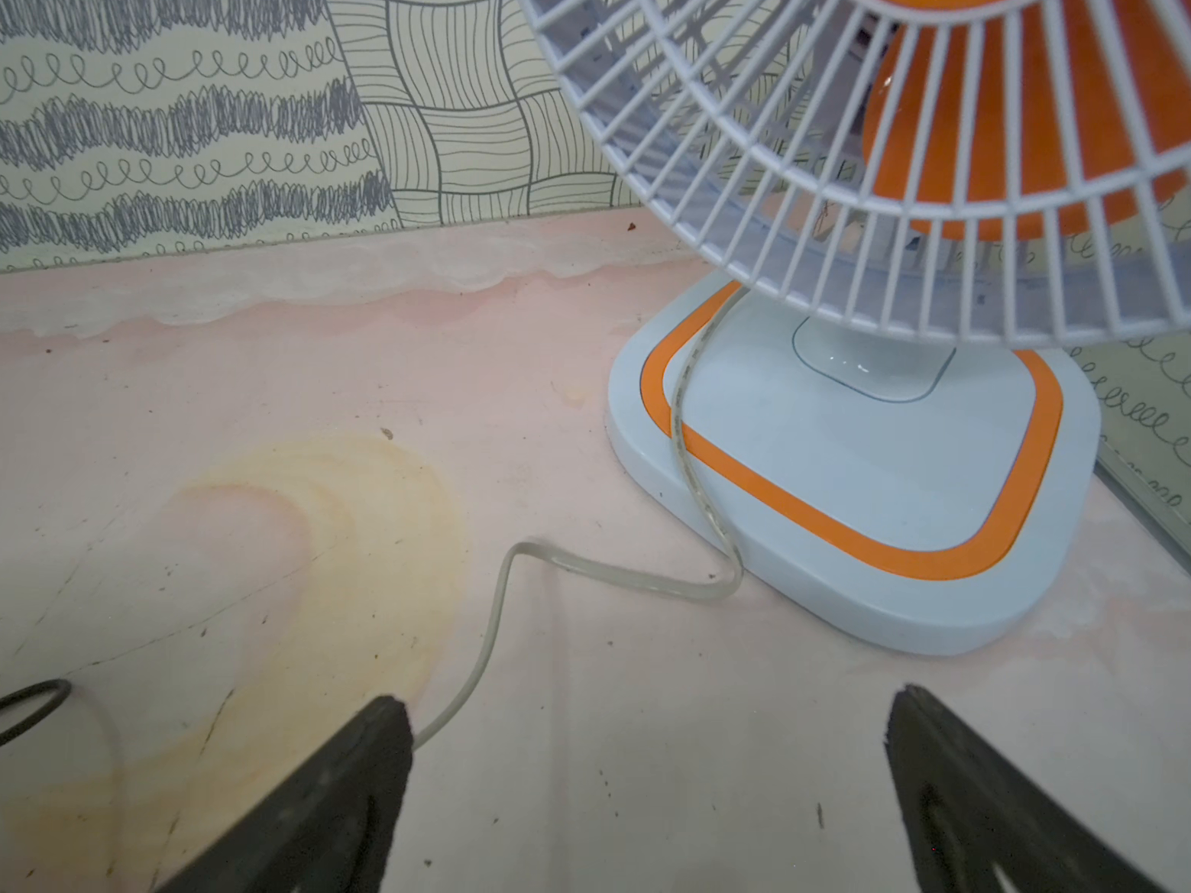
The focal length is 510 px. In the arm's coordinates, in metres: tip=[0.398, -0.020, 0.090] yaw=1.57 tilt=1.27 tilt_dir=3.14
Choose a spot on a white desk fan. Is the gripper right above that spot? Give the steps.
White desk fan: pixel (983, 165)
Spot straight below the gripper: (646, 815)
Error right in the image: about 0.069 m
Error up in the image: about 0.076 m
Image right, in the arm's axes = (cos(yaw), sin(yaw)) = (cos(1.57), sin(1.57)) = (0.001, 1.000)
Image up, in the arm's axes = (-sin(yaw), cos(yaw)) = (-1.000, 0.001)
Move = error right * image right + error up * image up = 0.069 * (0.001, 1.000) + 0.076 * (-1.000, 0.001) = (-0.076, 0.069) m
Goal = tip + move = (0.398, -0.020) + (-0.076, 0.069) = (0.322, 0.049) m
Length of the move = sqrt((-0.076)^2 + 0.069^2) = 0.103 m
Lined up (within 0.02 m)? 0.103 >= 0.02, so no
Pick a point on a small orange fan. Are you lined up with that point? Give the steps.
Small orange fan: pixel (1177, 121)
Spot straight below the gripper: (646, 815)
Error right in the image: about 0.091 m
Error up in the image: about 0.063 m
Image right, in the arm's axes = (cos(yaw), sin(yaw)) = (cos(1.57), sin(1.57)) = (0.001, 1.000)
Image up, in the arm's axes = (-sin(yaw), cos(yaw)) = (-1.000, 0.001)
Move = error right * image right + error up * image up = 0.091 * (0.001, 1.000) + 0.063 * (-1.000, 0.001) = (-0.063, 0.091) m
Goal = tip + move = (0.398, -0.020) + (-0.063, 0.091) = (0.335, 0.071) m
Length of the move = sqrt((-0.063)^2 + 0.091^2) = 0.111 m
Lined up (within 0.02 m)? 0.111 >= 0.02, so no
